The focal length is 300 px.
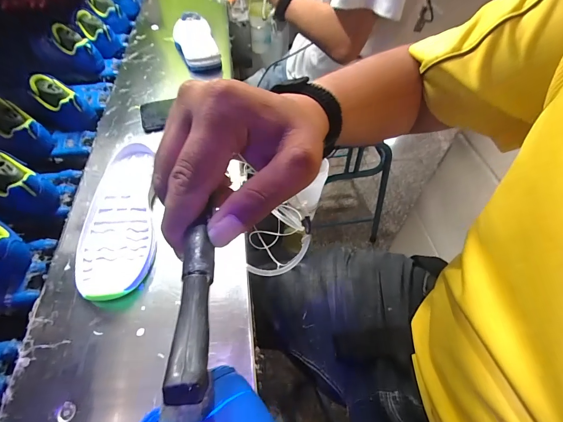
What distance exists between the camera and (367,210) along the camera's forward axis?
4.254ft

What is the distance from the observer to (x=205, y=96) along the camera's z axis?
152 mm

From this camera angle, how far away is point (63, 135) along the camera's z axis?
1.820 ft

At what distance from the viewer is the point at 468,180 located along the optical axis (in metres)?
0.716

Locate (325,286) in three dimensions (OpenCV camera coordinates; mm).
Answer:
(71, 121, 483)

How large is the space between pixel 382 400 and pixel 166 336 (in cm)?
26.1

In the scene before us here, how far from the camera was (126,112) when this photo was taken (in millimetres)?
557

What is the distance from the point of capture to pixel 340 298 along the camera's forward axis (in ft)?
1.523

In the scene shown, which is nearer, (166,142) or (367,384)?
(166,142)

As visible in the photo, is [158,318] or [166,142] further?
[158,318]

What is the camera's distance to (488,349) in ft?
0.821

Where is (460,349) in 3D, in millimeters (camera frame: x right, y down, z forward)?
(168, 130, 284)

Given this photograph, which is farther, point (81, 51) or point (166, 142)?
point (81, 51)

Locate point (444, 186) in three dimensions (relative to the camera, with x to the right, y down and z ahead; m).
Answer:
(0.433, -0.065, 0.805)

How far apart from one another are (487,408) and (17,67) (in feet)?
4.549

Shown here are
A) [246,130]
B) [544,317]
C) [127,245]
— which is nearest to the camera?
[246,130]

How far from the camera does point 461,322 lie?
0.292 metres

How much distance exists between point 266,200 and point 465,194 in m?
0.748

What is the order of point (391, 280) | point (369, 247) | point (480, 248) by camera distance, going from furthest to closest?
1. point (369, 247)
2. point (391, 280)
3. point (480, 248)

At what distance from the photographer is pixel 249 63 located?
42.42 inches

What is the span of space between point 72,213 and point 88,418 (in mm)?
260

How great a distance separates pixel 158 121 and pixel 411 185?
1.190 metres

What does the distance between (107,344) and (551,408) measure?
0.379 metres
